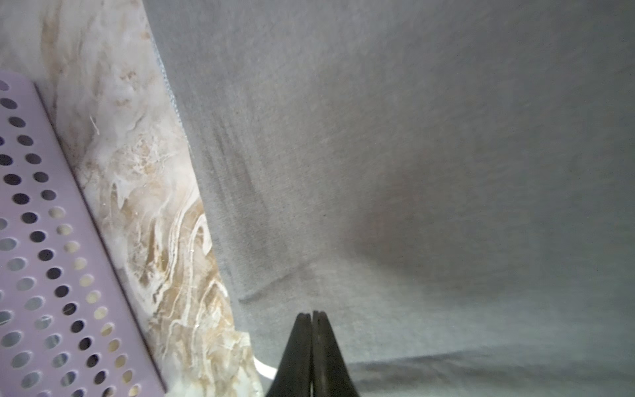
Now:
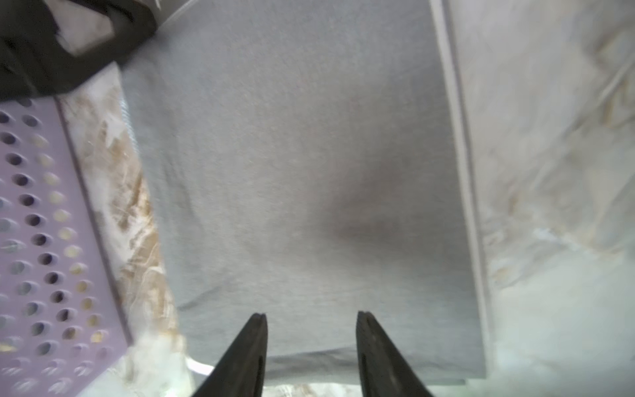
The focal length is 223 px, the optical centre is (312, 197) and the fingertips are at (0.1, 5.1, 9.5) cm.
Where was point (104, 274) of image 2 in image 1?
[134, 327]
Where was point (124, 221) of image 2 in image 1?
[144, 277]
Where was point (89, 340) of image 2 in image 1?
[127, 395]
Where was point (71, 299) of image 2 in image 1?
[105, 360]
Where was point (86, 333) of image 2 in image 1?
[124, 390]
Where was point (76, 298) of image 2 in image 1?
[110, 358]
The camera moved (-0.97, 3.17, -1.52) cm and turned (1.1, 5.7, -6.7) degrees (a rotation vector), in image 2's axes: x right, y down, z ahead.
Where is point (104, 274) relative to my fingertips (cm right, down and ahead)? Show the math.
In image 1: (134, 327)
Lens distortion: small
Without the rotation = (134, 327) rotated by (-1.1, -5.7, 6.7) degrees = (76, 320)
Shift in y = 320 - 274 = 46 px
Pixels from centre = 320 - 197 = 123 px
Depth = (focal length * move down - pixels from centre * move ahead) / shift = (223 * 3.17 - 123 * (-1.52)) / 46 = (706.91 - (-186.96)) / 46 = 893.87 / 46 = 19.4 cm
Right of the camera ~ -18.2 cm
Down from the camera ~ 6.3 cm
Offset = (right, down, depth) - fingertips = (-18.2, 6.3, 19.4) - (0.1, 5.1, 9.5) = (-18.3, 1.2, 9.9) cm
Between the fingers? no
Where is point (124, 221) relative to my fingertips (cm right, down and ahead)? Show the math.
In image 1: (144, 277)
Lens distortion: small, but non-square pixels can throw off triangulation
Estimated depth ~ 20.1 cm
Right of the camera ~ -17.1 cm
Down from the camera ~ 2.0 cm
Offset = (right, down, depth) - fingertips = (-17.1, 2.0, 20.1) - (0.1, 5.1, 9.5) = (-17.2, -3.1, 10.6) cm
Between the fingers? no
